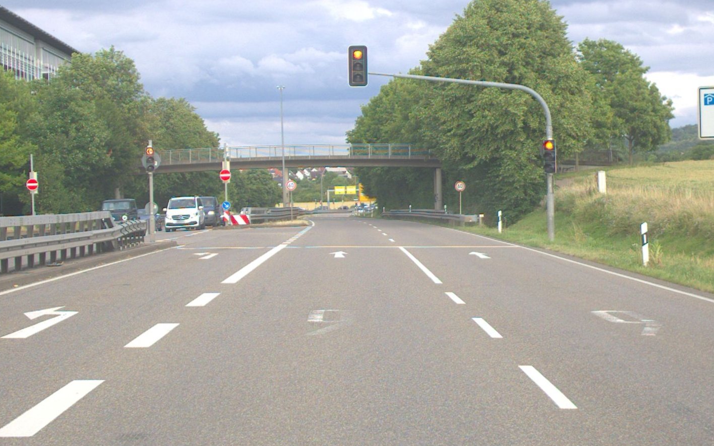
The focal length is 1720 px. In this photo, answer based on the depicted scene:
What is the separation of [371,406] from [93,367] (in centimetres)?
360

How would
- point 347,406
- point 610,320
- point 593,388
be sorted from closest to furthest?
point 347,406
point 593,388
point 610,320

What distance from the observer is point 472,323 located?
1976 centimetres

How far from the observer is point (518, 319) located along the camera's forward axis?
20648 millimetres

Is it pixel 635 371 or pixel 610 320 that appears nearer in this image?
pixel 635 371

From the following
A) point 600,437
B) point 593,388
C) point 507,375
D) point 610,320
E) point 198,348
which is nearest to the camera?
point 600,437

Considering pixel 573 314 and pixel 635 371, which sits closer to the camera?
pixel 635 371

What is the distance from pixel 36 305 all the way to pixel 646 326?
8670 mm

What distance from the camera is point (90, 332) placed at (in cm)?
1903

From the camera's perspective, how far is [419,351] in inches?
653

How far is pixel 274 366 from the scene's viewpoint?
15077 mm

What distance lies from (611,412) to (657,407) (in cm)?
54

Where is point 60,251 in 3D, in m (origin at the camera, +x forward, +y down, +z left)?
(35.93, 0.59, 6.19)

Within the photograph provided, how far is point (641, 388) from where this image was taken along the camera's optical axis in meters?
13.5

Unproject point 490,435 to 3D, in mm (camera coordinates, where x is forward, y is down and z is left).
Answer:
(10926, 1338, -847)

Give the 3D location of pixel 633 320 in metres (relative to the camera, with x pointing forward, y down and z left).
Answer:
(20.57, 1.15, -3.30)

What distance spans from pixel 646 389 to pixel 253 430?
382 cm

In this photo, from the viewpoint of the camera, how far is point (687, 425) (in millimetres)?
11327

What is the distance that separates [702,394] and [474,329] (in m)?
6.09

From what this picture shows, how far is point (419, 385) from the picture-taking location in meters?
13.7

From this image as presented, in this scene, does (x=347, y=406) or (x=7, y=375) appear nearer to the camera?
(x=347, y=406)

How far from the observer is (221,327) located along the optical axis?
1951cm

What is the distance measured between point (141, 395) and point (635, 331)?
7561mm
